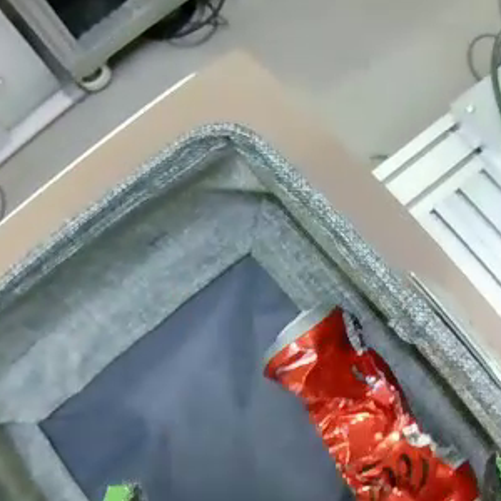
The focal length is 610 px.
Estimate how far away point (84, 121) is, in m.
1.534
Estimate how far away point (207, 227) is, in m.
0.338
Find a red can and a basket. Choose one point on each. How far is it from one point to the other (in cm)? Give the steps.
Red can: pixel (368, 436), depth: about 26.9 cm
Basket: pixel (86, 294), depth: about 33.7 cm
Offset across the image: about 15.8 cm
Depth offset = 33.7 - 26.9 = 6.8 cm
Distance = sqrt(offset across the image^2 + depth offset^2) = sqrt(15.8^2 + 6.8^2) = 17.2 cm
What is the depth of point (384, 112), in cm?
133.3
